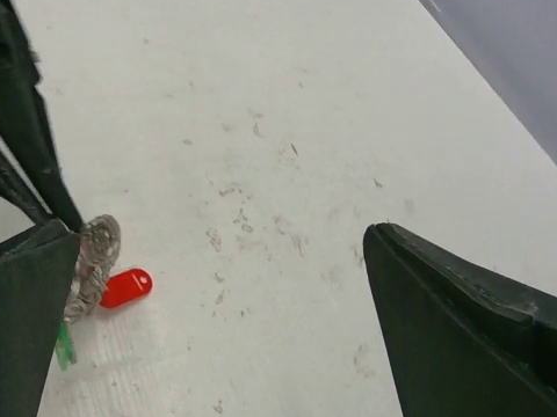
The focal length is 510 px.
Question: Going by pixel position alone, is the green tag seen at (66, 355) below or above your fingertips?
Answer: Below

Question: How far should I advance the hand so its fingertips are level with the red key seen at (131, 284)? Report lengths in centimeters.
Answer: 8.8 centimeters

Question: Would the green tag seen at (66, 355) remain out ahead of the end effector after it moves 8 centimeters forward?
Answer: No

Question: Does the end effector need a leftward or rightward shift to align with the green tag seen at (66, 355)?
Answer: Left

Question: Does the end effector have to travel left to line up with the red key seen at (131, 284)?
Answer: Yes

